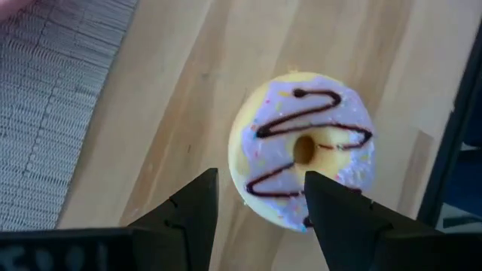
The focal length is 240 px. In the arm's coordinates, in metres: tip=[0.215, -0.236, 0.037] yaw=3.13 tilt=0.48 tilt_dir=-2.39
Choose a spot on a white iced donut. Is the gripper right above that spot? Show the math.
White iced donut: at (302, 150)
Going straight down, the gripper lands at: (252, 175)
Error right in the picture ≈ 0.033 m
Error up in the picture ≈ 0.011 m
Picture right, in the arm's axes = (cos(yaw), sin(yaw)) = (cos(3.13), sin(3.13)) = (-1.000, 0.012)
Picture up, in the arm's axes = (-sin(yaw), cos(yaw)) = (-0.012, -1.000)
Move = error right · picture right + error up · picture up = 0.033 · (-1.000, 0.012) + 0.011 · (-0.012, -1.000) = (-0.033, -0.011) m
New position = tip + move = (0.215, -0.236) + (-0.033, -0.011) = (0.182, -0.247) m
Length of the move = √((-0.033)² + (-0.011)²) = 0.035 m
Lined up (within 0.02 m)? 0.035 ≥ 0.02, so no
